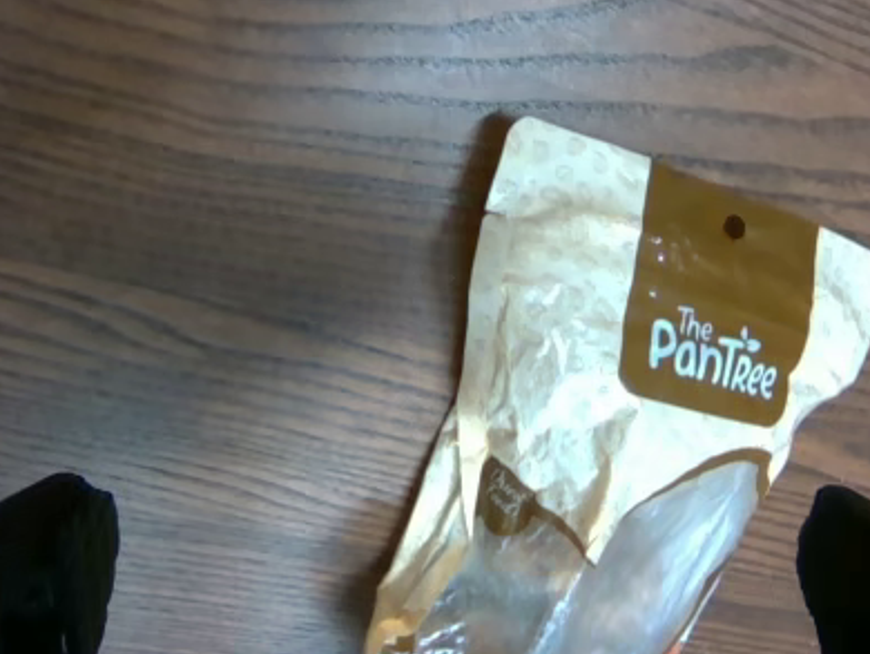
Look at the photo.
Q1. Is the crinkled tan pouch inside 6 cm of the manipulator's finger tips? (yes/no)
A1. no

